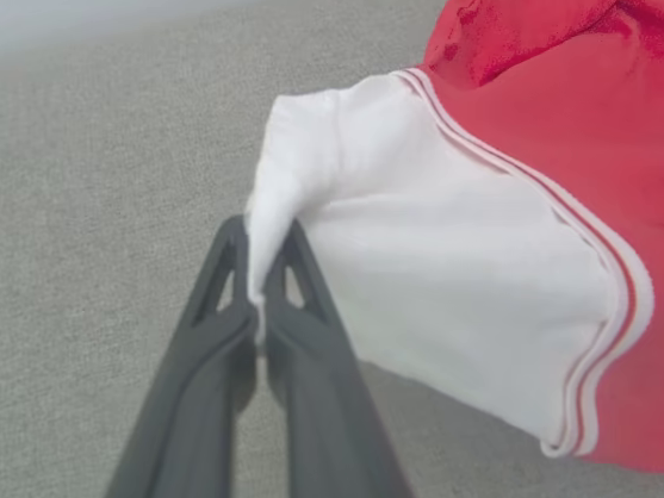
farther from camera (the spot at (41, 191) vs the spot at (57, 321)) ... spot at (41, 191)
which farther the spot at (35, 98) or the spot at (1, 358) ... spot at (35, 98)
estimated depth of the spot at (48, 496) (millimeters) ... 240
